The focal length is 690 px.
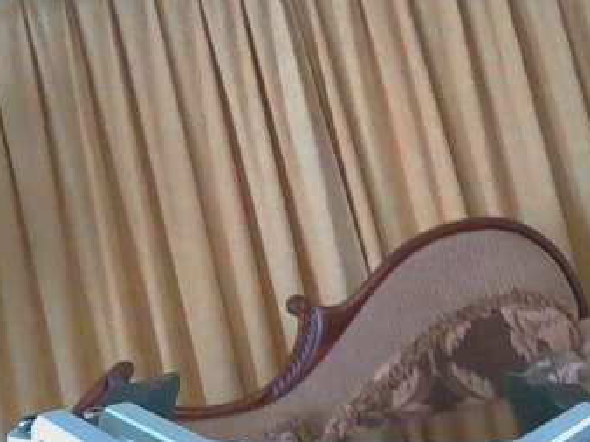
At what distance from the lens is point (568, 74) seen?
2.55m

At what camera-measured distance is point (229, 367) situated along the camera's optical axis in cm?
252.5

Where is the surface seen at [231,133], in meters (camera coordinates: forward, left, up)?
(2.612, 0.240, 0.331)

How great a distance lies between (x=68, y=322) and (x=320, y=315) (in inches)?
43.40

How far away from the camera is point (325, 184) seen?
2519 millimetres

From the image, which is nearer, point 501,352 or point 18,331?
point 501,352

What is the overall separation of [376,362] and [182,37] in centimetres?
149.8

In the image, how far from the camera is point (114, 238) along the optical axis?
2.61 m

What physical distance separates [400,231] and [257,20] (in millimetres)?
969

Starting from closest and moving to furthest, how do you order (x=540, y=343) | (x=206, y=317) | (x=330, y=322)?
(x=540, y=343) < (x=330, y=322) < (x=206, y=317)

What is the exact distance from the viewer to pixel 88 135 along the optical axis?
2.66 metres

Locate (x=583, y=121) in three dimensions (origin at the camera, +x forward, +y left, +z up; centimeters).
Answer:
(253.7, -108.3, 37.3)

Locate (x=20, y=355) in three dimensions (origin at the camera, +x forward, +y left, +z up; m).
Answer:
(2.611, 1.043, -0.512)

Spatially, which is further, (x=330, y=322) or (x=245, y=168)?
(x=245, y=168)

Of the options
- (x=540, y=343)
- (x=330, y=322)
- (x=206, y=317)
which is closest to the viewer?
(x=540, y=343)

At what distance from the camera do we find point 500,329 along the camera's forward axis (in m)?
1.68

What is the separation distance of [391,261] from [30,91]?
1.60 m

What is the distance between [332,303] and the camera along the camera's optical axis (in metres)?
2.48

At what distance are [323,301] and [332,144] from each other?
0.59 m

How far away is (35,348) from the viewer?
260.7 centimetres

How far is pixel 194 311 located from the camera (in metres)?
2.56

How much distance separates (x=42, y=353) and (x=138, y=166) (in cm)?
79.7

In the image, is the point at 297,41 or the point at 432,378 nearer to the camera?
the point at 432,378
